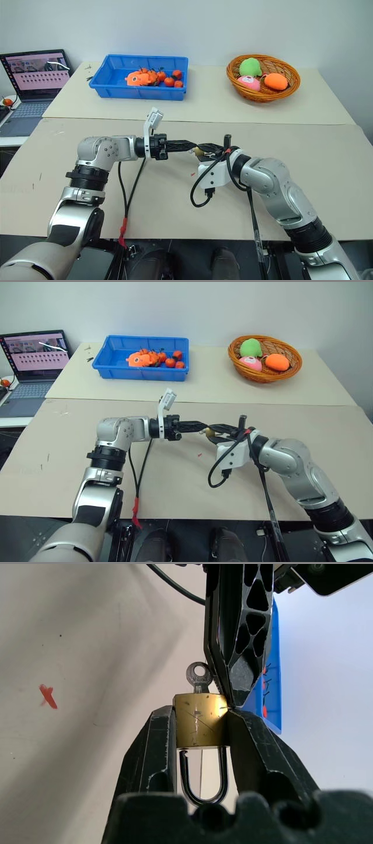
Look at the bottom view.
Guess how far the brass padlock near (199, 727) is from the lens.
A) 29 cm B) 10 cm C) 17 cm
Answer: B)
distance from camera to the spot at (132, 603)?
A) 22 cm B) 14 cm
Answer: A)
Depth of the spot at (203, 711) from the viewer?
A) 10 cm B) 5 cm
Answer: A)
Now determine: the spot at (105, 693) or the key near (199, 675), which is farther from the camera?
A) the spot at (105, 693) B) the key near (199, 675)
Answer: A)
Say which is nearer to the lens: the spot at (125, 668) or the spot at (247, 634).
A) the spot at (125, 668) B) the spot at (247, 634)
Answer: B)
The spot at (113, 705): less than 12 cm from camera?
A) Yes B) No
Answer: B)
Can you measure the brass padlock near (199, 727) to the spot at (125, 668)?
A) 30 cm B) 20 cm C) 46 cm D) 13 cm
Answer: D)
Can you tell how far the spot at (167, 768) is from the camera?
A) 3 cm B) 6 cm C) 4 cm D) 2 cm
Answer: B)
